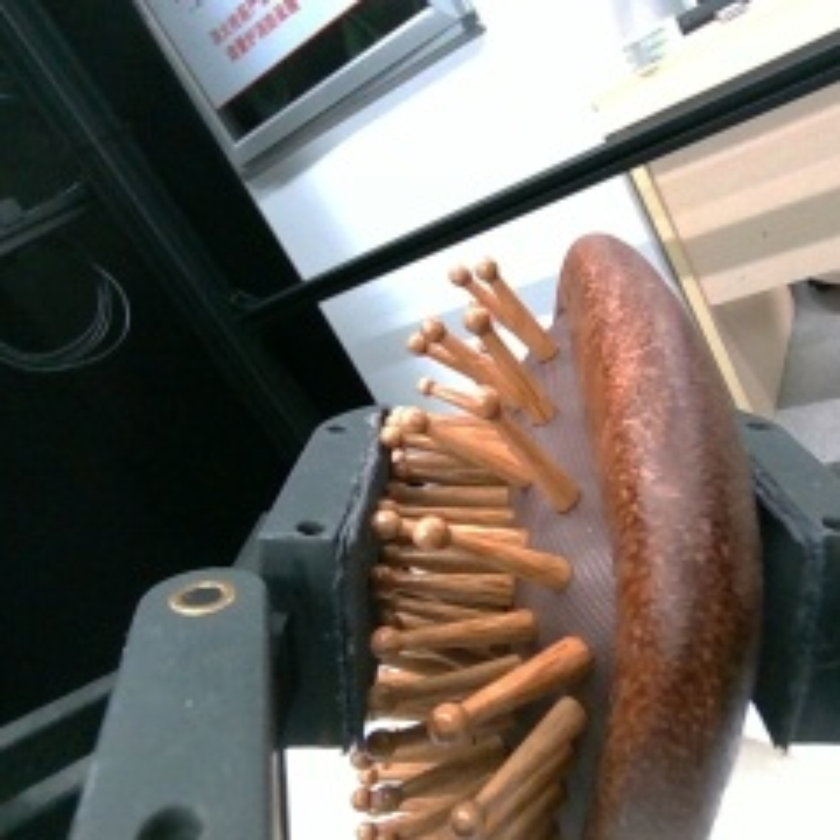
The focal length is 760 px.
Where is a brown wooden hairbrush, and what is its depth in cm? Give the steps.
Pixel: (565, 575)
Endpoints: (379, 533), (757, 539)
Apparent span = sqrt((757 - 379)**2 + (539 - 533)**2) = 378 px
Actual span ~ 4.3 cm
Distance = focal length * actual span / apparent span = 760 * 4.3 / 378 = 8.6 cm
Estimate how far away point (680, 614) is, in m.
0.069
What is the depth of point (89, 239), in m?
1.353
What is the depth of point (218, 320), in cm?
140.2
